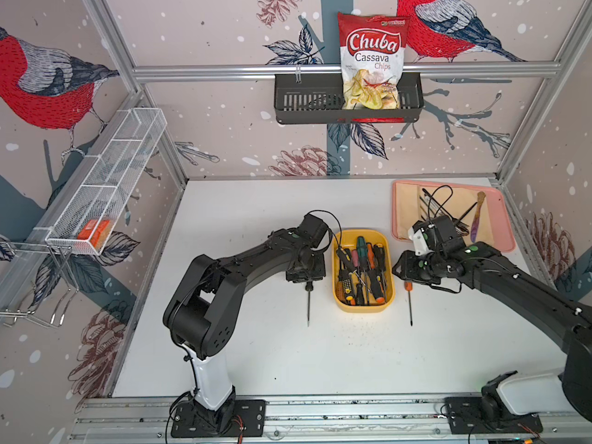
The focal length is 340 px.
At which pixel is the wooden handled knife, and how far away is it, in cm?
(481, 195), 116.4 cm
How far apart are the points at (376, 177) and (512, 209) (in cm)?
49.3
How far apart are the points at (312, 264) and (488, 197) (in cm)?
71.0
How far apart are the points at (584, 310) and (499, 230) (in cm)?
63.2
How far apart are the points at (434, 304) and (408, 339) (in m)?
0.120
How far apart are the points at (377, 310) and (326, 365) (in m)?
0.191
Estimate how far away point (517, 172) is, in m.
1.201
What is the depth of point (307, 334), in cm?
87.0
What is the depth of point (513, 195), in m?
1.227
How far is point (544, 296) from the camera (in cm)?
50.1
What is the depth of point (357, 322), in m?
0.893
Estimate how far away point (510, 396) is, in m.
0.626
